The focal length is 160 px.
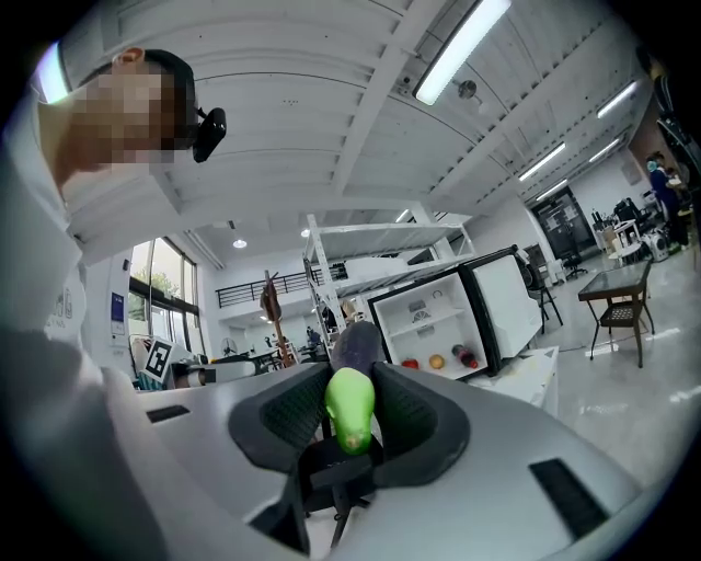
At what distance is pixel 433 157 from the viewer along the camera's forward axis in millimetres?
1899

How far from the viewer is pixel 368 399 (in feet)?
0.28

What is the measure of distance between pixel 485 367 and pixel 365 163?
2.27 meters

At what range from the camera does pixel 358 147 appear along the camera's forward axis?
1.38 meters

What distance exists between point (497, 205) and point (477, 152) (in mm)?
2854

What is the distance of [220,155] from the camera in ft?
3.51

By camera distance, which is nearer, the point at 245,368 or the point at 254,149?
the point at 245,368

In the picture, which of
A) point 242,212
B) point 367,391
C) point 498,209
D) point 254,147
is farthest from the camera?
point 498,209

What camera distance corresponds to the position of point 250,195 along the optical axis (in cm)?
163.6

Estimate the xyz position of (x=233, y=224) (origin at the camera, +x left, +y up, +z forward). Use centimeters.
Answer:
(352.4, 171.1, 423.0)

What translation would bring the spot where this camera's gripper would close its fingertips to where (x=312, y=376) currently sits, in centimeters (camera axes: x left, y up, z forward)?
(1.6, -0.4, -1.8)

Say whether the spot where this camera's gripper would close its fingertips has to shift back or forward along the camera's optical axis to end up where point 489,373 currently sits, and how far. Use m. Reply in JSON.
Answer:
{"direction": "forward", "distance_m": 0.390}

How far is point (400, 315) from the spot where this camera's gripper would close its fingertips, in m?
0.80

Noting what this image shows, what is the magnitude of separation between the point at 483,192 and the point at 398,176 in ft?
8.38

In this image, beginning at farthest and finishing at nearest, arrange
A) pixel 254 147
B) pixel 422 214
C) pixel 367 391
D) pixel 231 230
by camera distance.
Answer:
1. pixel 231 230
2. pixel 422 214
3. pixel 254 147
4. pixel 367 391

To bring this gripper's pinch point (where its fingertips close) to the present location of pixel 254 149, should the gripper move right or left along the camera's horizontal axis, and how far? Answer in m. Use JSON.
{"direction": "left", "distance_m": 0.901}

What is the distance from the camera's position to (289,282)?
651.4cm

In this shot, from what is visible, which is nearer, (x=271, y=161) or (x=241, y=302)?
(x=271, y=161)

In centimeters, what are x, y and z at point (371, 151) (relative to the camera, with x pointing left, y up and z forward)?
(-24.6, 152.4, 165.4)

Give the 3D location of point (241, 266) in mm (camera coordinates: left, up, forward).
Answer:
(4641, 597, 6262)

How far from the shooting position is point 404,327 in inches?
32.57

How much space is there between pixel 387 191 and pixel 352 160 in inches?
40.76

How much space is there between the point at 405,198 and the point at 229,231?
5.19 metres

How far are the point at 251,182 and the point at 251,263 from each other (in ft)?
19.00

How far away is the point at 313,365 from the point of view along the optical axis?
0.10m

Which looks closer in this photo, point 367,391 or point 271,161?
point 367,391

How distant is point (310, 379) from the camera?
86 mm
